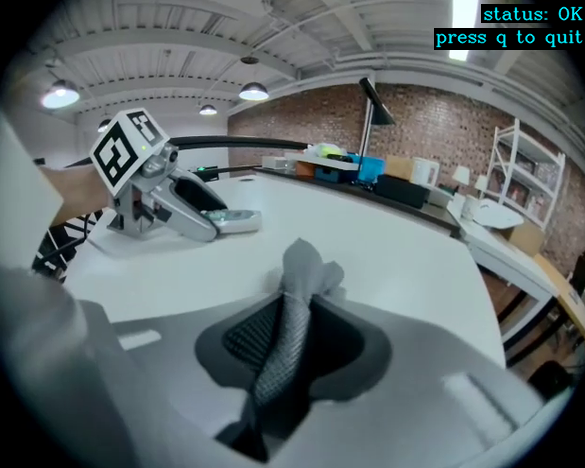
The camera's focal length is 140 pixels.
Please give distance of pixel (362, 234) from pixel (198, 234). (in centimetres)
24.5 cm
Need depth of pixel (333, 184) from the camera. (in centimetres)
61.8 cm
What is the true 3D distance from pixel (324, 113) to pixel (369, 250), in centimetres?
334.9 cm
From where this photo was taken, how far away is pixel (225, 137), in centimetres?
75.9 cm
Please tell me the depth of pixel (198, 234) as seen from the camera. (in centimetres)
15.9 cm
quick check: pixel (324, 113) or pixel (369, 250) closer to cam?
pixel (369, 250)
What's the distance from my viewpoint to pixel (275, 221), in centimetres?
24.4 cm
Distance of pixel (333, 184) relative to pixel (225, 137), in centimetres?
75.2 cm
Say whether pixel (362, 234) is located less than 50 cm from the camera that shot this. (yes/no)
yes
